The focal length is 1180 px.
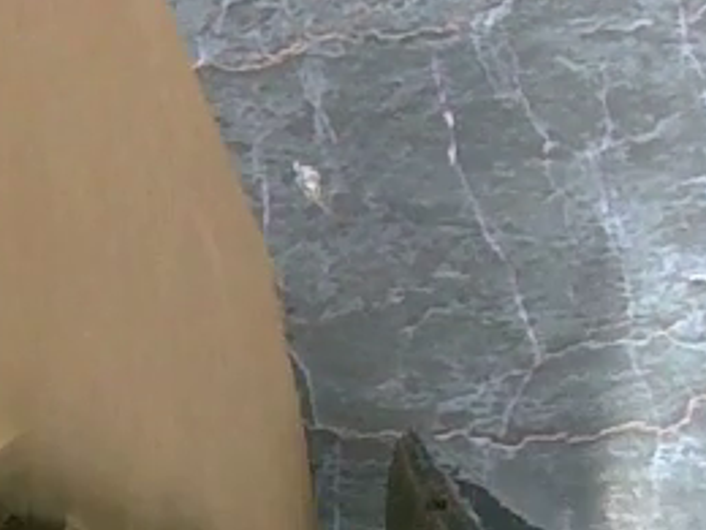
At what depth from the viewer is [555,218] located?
158 millimetres

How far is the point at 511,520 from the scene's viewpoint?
0.366 ft

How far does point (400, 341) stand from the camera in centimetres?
15.8

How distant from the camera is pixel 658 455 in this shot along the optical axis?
15.4cm

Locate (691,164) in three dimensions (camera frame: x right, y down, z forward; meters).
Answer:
(0.043, -0.013, 0.158)

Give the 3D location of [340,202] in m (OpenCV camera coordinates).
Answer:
(-0.002, -0.008, 0.160)

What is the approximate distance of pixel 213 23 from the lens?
16.4cm

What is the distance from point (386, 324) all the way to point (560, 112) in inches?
1.42

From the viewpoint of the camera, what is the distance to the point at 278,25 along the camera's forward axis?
0.537 ft

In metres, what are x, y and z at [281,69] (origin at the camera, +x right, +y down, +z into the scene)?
(-0.010, -0.027, 0.163)

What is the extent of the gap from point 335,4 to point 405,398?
0.055 meters

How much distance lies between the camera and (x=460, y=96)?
0.161 m

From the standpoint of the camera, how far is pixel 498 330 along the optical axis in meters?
0.157

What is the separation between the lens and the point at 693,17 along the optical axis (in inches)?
6.31
